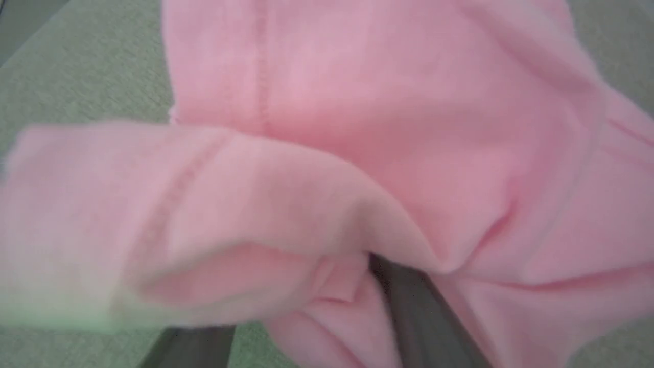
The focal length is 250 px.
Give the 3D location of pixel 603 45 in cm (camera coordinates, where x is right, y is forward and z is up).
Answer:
(19.5, 16.5, 9.2)

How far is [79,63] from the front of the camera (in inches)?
4.96

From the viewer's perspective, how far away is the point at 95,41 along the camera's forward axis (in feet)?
0.425

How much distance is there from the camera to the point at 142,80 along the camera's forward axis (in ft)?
0.400

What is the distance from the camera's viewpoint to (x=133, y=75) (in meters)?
0.123

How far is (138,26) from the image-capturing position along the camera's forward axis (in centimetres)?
13.1

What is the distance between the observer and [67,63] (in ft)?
0.416

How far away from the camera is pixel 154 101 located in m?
0.119

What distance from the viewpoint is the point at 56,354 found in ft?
0.317

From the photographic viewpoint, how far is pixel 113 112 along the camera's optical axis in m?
0.118
